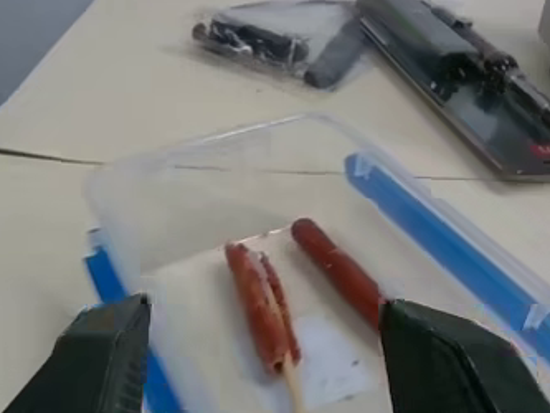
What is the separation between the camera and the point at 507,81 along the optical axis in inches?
18.67

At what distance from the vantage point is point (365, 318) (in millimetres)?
281

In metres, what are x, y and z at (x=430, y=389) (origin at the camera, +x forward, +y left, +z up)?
(0.082, -0.020, -0.023)

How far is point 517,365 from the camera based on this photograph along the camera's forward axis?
75 mm

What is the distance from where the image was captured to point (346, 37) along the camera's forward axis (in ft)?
1.858

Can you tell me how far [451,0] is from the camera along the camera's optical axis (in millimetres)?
622

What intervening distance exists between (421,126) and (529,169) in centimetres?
8.7

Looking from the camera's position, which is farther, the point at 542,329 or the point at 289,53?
the point at 289,53

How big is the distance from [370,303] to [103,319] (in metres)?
0.208

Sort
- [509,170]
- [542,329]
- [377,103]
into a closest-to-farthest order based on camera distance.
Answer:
[542,329]
[509,170]
[377,103]

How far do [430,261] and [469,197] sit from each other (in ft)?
0.371

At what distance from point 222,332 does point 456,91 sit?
279mm

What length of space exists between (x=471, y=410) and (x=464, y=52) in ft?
1.480

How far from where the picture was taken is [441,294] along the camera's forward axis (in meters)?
0.281

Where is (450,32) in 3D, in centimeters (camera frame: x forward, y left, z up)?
(51.5, -13.0, 13.0)

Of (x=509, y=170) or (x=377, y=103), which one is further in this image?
(x=377, y=103)

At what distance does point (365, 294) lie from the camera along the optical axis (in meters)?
0.283

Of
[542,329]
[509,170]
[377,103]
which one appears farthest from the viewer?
[377,103]

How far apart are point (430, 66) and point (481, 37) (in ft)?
0.278

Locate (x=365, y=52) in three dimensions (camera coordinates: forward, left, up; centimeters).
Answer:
(54.8, -7.2, 12.4)

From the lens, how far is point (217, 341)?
0.922 ft

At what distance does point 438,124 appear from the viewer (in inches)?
18.19
